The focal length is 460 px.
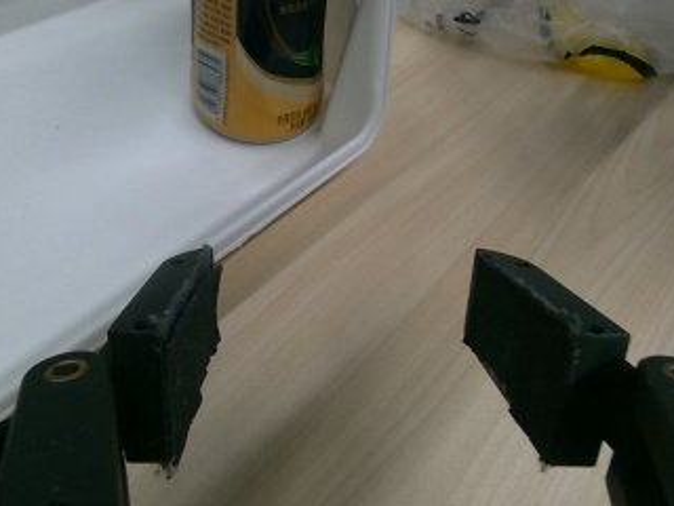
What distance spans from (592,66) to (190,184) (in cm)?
23.4

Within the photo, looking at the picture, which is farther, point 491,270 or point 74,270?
point 74,270

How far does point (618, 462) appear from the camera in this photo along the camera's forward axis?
0.07m

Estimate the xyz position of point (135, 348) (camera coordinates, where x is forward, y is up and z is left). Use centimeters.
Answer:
(6.6, -1.4, 3.0)

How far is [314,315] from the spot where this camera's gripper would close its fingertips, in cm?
6.0

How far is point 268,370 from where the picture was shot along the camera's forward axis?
0.16 meters

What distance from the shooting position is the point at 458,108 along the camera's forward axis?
0.790 feet

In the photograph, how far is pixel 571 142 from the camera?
0.24 m

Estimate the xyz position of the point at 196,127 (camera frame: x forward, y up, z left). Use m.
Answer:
(0.207, 0.058, 0.065)

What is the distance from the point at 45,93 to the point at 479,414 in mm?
231

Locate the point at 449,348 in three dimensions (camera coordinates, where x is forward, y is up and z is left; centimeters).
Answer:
(17.2, -3.5, -4.1)

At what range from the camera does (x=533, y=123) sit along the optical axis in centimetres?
24.3

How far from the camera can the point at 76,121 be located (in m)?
0.20

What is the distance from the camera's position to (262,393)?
153 mm

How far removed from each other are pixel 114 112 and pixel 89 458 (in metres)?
0.19

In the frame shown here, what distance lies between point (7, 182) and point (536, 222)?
0.743ft

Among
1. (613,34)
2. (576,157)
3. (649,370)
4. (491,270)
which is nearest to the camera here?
(649,370)

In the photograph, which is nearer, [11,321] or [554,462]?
[554,462]

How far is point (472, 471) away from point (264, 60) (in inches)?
6.55

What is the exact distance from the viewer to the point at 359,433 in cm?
15.2

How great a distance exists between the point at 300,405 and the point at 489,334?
80mm

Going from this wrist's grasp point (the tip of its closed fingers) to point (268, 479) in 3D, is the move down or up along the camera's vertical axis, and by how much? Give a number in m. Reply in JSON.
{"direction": "down", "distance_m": 0.063}

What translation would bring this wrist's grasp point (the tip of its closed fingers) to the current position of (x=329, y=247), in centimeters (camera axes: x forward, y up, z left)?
(7.3, 1.0, 0.4)

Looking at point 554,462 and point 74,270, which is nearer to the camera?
point 554,462

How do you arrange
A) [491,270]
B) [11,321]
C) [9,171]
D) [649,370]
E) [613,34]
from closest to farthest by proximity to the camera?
[649,370], [491,270], [11,321], [9,171], [613,34]

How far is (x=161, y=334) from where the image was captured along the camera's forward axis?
0.216 feet

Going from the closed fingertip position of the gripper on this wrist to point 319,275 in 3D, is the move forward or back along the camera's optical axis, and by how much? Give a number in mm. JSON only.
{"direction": "forward", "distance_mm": 66}
